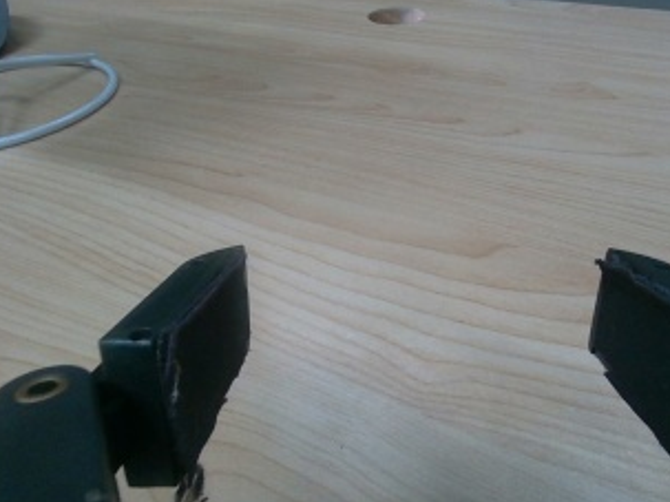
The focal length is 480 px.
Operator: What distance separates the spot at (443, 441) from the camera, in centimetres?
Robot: It's about 14 centimetres away.
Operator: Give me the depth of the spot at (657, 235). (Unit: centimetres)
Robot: 19 centimetres, roughly.
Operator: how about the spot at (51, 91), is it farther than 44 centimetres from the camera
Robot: no
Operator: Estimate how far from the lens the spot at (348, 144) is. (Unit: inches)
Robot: That's 10 inches.
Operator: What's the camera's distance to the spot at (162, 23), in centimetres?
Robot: Maybe 44 centimetres.
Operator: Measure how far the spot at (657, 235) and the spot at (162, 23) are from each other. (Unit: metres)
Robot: Roughly 0.43 metres in a straight line.
